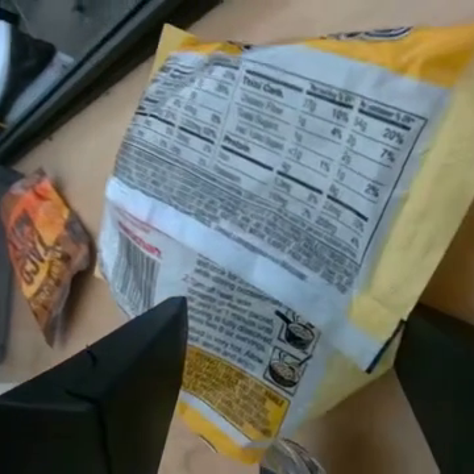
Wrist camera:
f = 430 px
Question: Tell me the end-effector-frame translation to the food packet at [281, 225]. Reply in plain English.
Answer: 0.2 cm left, 2.3 cm up and 0.1 cm forward, relative to the hand.

